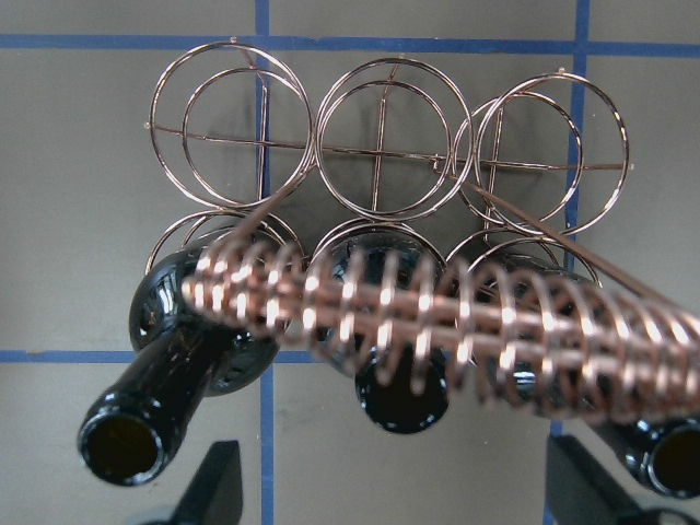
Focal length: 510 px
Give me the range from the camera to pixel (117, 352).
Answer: about 40.4 cm
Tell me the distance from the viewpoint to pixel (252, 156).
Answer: about 38.3 cm
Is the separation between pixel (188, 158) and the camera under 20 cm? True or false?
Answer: false
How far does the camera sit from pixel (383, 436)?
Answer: about 41.8 cm
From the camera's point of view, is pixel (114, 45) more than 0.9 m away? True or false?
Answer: false
